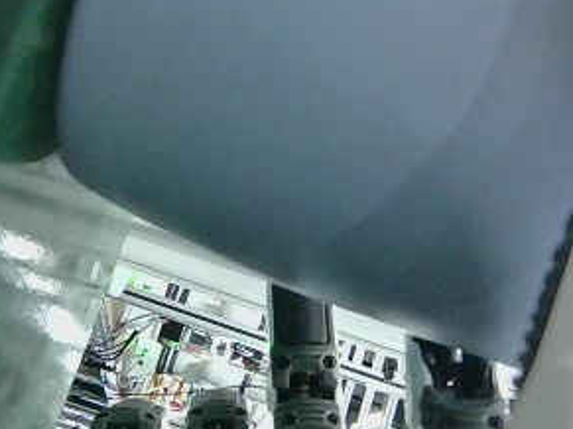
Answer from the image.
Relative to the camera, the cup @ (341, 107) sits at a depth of 12 centimetres.
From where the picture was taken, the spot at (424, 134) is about 12 centimetres away.
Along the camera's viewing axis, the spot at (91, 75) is 13 centimetres out.
